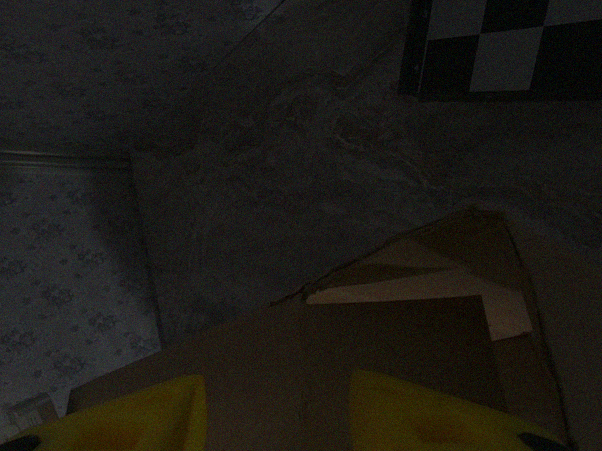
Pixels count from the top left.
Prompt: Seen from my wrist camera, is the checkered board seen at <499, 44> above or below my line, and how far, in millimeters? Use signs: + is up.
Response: 77

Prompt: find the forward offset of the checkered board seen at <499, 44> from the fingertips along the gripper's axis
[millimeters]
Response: 242

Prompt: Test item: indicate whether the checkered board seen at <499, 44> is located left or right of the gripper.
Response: right

